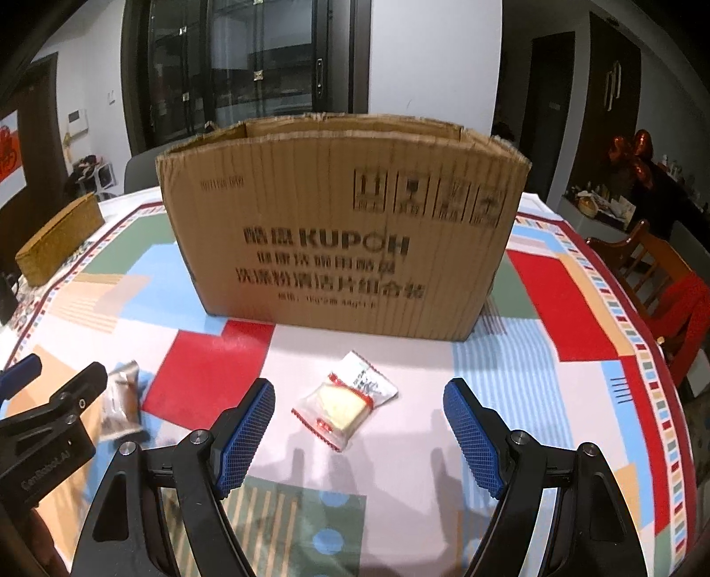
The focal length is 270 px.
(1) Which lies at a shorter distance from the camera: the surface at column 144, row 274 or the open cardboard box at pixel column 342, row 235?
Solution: the open cardboard box at pixel column 342, row 235
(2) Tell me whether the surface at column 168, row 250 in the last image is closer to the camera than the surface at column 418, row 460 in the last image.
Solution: No
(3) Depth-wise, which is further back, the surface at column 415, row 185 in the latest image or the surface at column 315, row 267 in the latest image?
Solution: The surface at column 315, row 267 in the latest image lies farther out.
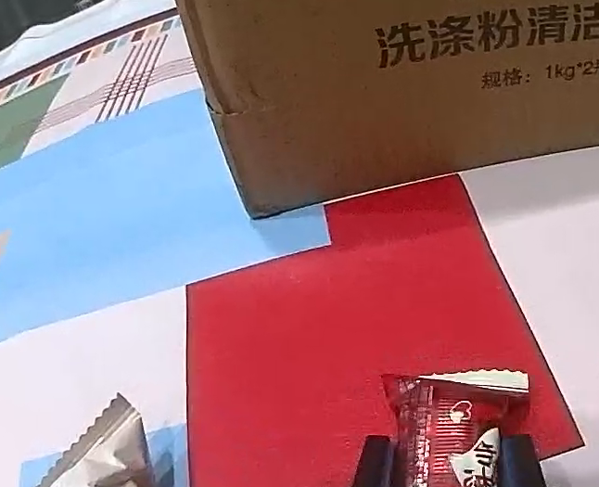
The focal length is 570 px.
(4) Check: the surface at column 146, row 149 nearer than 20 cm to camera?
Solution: No
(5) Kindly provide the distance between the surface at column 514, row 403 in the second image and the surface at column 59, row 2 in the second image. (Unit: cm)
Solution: 157.7 cm or so.
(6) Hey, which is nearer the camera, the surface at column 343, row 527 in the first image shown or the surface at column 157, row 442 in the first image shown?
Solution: the surface at column 343, row 527 in the first image shown
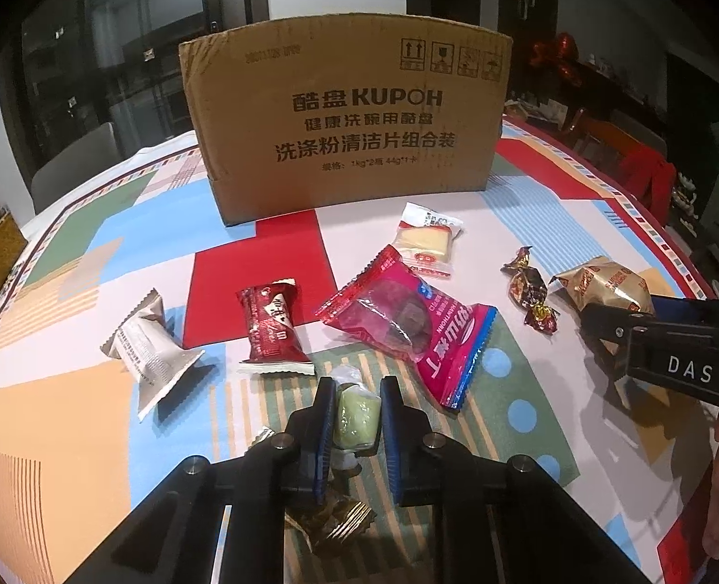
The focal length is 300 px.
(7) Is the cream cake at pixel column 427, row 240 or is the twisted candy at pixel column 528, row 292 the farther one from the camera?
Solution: The cream cake is the more distant one.
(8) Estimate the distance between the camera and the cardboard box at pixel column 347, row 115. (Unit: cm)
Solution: Close to 16.9 cm.
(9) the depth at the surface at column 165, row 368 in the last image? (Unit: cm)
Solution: Somewhere near 11.3 cm.
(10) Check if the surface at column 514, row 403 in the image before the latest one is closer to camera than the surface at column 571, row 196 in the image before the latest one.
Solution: Yes
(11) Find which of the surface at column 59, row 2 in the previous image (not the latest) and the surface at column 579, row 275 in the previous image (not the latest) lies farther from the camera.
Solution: The surface at column 59, row 2 in the previous image (not the latest).
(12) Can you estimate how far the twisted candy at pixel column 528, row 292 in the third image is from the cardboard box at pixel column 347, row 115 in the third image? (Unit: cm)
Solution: My estimate is 15.7 cm.
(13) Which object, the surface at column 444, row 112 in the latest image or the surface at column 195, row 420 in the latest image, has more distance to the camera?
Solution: The surface at column 444, row 112 in the latest image is deeper.
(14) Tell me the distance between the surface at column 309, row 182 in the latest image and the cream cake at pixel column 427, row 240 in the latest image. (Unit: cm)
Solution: I'd say 9.5 cm.
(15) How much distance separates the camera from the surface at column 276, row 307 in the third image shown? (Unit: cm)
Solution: It's about 13.8 cm away.
